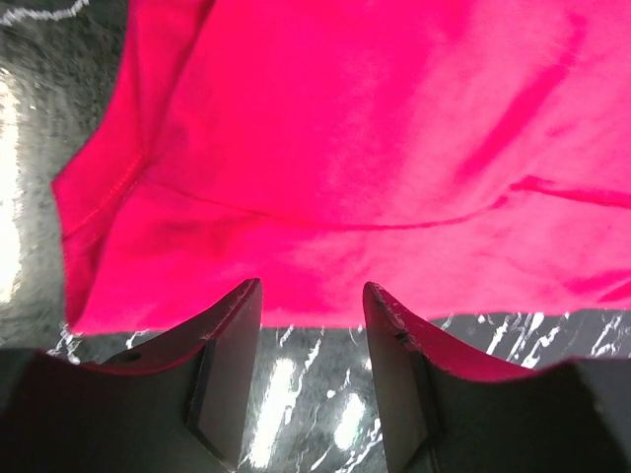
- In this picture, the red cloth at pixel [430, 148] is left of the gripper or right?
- Right!
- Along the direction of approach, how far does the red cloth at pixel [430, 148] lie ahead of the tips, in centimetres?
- 8.2 cm in the pointing direction.
